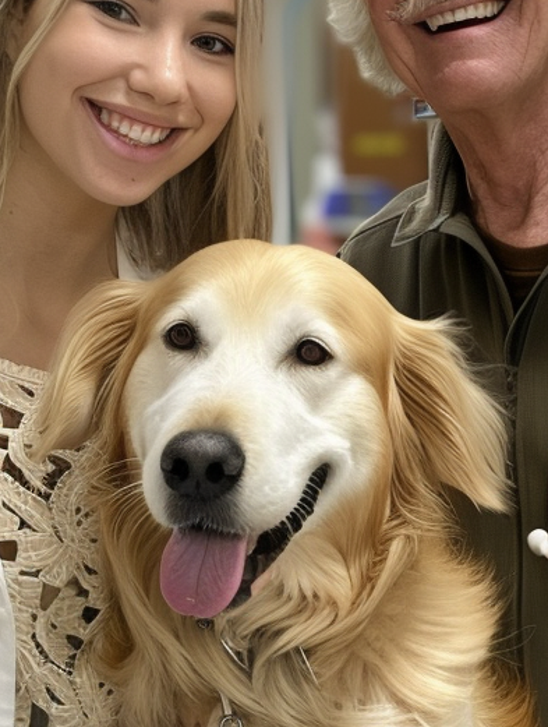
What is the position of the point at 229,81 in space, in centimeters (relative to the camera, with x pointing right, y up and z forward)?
(-4, 25, 137)

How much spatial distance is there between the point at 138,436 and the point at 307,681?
0.25 m

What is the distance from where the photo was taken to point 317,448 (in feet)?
4.11

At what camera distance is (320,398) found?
129cm

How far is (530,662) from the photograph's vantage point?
4.51 ft

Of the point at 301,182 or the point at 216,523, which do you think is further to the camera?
the point at 301,182

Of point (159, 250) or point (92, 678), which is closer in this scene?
point (92, 678)

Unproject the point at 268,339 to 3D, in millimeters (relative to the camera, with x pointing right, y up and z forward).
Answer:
(-5, 20, 1286)

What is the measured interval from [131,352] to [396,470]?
25 centimetres

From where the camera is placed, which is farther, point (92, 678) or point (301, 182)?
point (301, 182)

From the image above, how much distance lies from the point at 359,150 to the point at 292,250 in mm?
4323

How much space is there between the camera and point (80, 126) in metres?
1.30

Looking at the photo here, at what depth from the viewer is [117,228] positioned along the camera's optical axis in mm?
1509

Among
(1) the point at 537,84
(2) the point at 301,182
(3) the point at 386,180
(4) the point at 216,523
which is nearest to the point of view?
(4) the point at 216,523

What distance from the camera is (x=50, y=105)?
1.31 metres

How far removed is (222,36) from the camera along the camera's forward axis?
137 cm

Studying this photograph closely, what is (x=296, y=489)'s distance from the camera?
47.8 inches

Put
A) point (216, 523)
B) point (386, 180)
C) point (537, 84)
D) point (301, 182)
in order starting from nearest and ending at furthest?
1. point (216, 523)
2. point (537, 84)
3. point (386, 180)
4. point (301, 182)

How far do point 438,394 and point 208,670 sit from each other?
31 cm

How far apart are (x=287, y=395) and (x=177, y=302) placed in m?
0.13

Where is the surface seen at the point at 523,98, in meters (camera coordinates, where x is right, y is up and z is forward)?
(0.23, 0.24, 1.41)

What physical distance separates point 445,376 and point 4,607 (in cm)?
43

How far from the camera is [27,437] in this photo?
129cm
